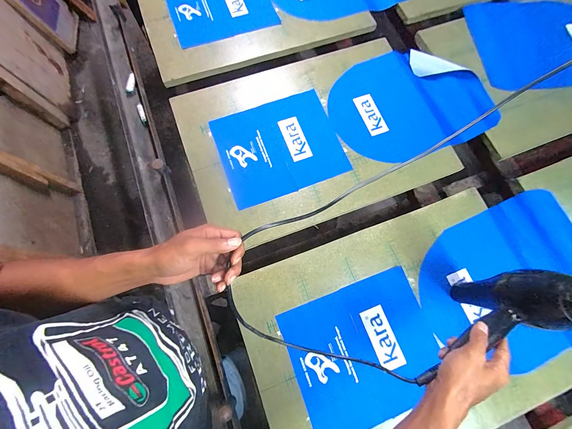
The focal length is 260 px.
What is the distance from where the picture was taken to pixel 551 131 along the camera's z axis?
0.675 m

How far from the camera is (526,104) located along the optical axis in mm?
696

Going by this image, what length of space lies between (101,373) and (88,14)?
216.9 centimetres

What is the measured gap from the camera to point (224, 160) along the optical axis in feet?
2.075

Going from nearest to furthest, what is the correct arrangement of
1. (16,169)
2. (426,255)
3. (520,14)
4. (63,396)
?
(63,396) < (426,255) < (520,14) < (16,169)

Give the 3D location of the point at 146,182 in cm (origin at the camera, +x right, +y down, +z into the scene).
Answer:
(-33.3, -7.7, 61.1)

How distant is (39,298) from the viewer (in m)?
0.313

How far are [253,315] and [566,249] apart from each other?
2.435ft

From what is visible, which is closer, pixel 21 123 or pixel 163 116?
pixel 163 116

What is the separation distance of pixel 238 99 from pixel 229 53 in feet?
0.498

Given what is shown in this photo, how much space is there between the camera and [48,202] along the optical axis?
1.122 metres

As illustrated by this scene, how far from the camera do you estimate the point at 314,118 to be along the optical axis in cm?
67.7

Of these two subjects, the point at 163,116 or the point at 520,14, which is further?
the point at 520,14

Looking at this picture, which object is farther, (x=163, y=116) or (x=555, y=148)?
(x=555, y=148)

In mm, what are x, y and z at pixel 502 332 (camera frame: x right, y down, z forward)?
(323, 176, 384)

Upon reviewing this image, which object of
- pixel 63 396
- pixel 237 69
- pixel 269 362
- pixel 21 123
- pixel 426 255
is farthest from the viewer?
pixel 21 123

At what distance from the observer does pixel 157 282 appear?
343 mm

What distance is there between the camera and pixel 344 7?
98.1 centimetres

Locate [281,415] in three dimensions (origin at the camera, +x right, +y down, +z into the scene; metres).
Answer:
(-0.008, 0.386, 0.494)

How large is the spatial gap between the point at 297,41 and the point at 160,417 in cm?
87.7

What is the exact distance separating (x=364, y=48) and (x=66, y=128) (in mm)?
1554

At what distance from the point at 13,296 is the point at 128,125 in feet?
1.521

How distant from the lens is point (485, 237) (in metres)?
0.610
